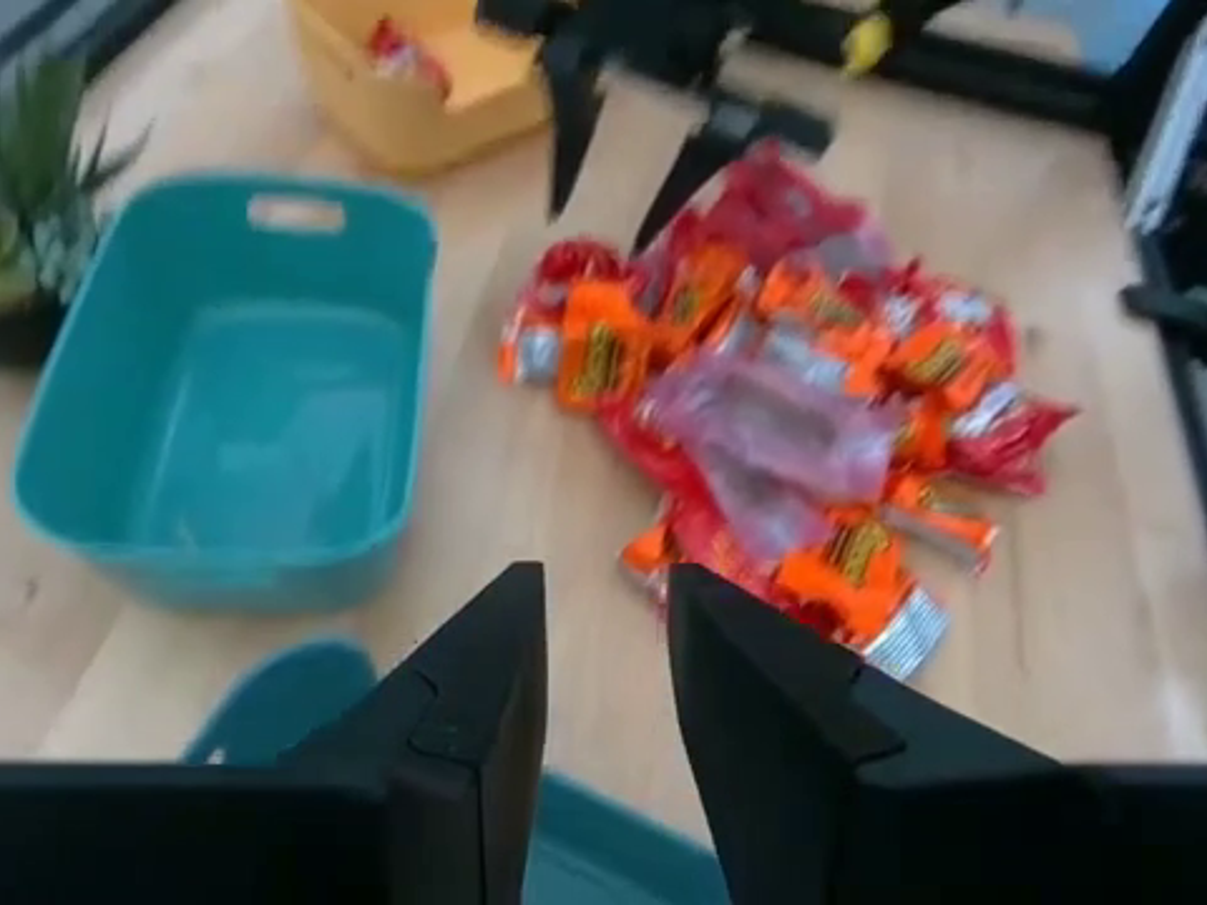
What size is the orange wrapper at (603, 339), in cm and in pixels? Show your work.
Physical span ≈ 6.2 cm
Edges: (603, 282), (603, 403)
Span in pixels = 403 - 282 = 121 px
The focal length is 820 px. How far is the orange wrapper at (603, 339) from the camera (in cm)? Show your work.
Distance from the camera = focal length · physical span / span in pixels = 820 · 6.2 / 121 = 42.0 cm
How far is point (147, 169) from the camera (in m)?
0.50
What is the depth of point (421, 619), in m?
0.36
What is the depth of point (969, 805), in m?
0.05
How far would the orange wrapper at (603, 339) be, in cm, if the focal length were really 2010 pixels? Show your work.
Distance from the camera = focal length · physical span / span in pixels = 2010 · 6.2 / 121 = 103.0 cm
